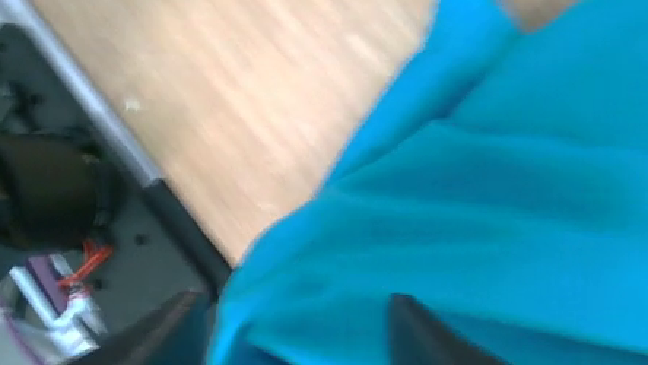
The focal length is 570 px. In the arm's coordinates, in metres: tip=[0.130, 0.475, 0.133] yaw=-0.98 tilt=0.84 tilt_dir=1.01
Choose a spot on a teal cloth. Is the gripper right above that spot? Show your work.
Teal cloth: at (555, 184)
Where the gripper would land: (362, 272)
Gap right in the image ≈ 0.059 m
Gap up in the image ≈ 0.031 m
Image right, in the arm's axes = (cos(yaw), sin(yaw)) = (cos(-0.98), sin(-0.98)) = (0.557, -0.830)
Image up, in the arm's axes = (-sin(yaw), cos(yaw)) = (0.830, 0.557)
Move = gap right * image right + gap up * image up = 0.059 * (0.557, -0.830) + 0.031 * (0.830, 0.557) = (0.059, -0.032) m
Target = tip + move = (0.130, 0.475) + (0.059, -0.032) = (0.189, 0.443) m
Length of the move = sqrt(0.059^2 + (-0.032)^2) = 0.067 m
Lined up (within 0.02 m)? 0.067 >= 0.02, so no
